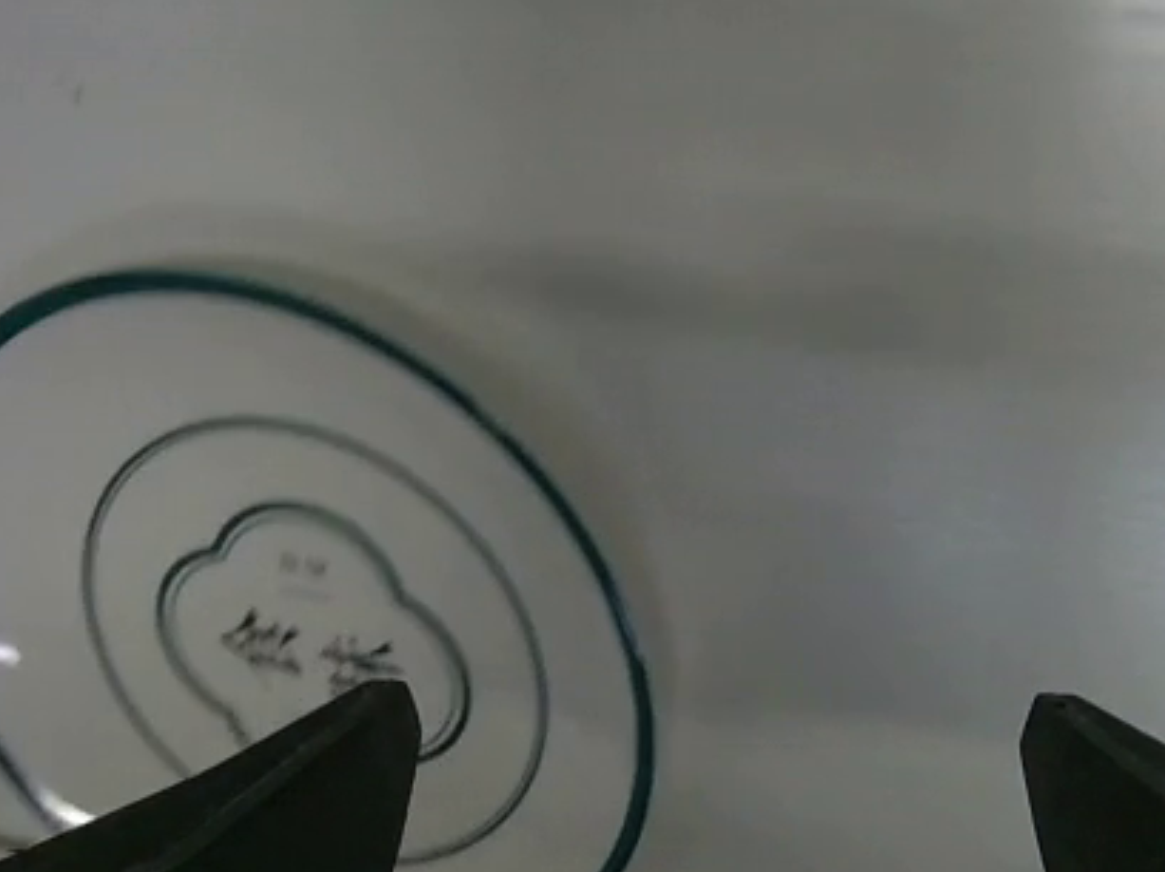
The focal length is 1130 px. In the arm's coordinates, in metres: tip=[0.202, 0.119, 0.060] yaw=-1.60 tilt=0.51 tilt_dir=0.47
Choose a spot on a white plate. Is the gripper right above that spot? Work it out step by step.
White plate: at (203, 508)
Where the gripper would land: (817, 508)
Error right in the image ≈ -0.137 m
Error up in the image ≈ -0.011 m
Image right, in the arm's axes = (cos(yaw), sin(yaw)) = (cos(-1.60), sin(-1.60)) = (-0.029, -1.000)
Image up, in the arm's axes = (-sin(yaw), cos(yaw)) = (1.000, -0.029)
Move = error right × image right + error up × image up = -0.137 × (-0.029, -1.000) + (-0.011) × (1.000, -0.029) = (-0.007, 0.137) m
Target = tip + move = (0.202, 0.119) + (-0.007, 0.137) = (0.195, 0.256) m
Length of the move = √((-0.007)² + 0.137²) = 0.137 m
Lined up (within 0.02 m)? 0.137 ≥ 0.02, so no
